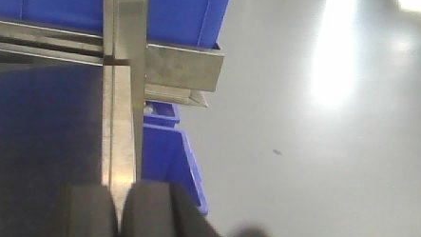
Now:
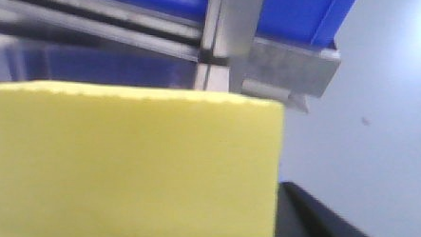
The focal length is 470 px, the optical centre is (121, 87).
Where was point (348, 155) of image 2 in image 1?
[266, 184]
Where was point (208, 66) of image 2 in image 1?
[112, 67]
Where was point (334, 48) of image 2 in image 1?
[218, 48]
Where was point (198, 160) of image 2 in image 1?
out of view
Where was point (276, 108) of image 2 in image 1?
moved
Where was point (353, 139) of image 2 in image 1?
[268, 170]
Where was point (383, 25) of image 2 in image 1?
[278, 73]
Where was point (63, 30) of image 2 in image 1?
out of view
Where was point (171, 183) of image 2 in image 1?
out of view
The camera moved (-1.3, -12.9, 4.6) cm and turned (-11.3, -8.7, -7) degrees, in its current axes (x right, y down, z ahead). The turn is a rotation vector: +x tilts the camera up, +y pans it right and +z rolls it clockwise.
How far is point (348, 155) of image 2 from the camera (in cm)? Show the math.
In image 1: (266, 184)
Lens distortion: small
Without the rotation = (266, 184) rotated by (11.3, 8.7, 7) degrees = (336, 115)
Disparity in y = 115 - 155 = -40 px
Pixels from centre = 115 - 87 = 28 px
Depth = (focal length * move down - pixels from centre * move ahead) / disparity = (470 * (-12.9) - 28 * 4.6) / (-40) = (-6063 - 128.8) / (-40) = -6191.8 / (-40) = 154.8 cm
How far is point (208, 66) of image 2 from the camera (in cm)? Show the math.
In image 1: (112, 67)
Lens distortion: small
Without the rotation = (112, 67) rotated by (11.3, 8.7, 7) degrees = (193, -25)
Disparity in y = -25 - 66 = -91 px
Pixels from centre = -25 - 87 = -112 px
Depth = (focal length * move down - pixels from centre * move ahead) / disparity = (470 * (-12.9) - (-112) * 4.6) / (-91) = (-6063 - (-515.2)) / (-91) = -5547.8 / (-91) = 61.0 cm
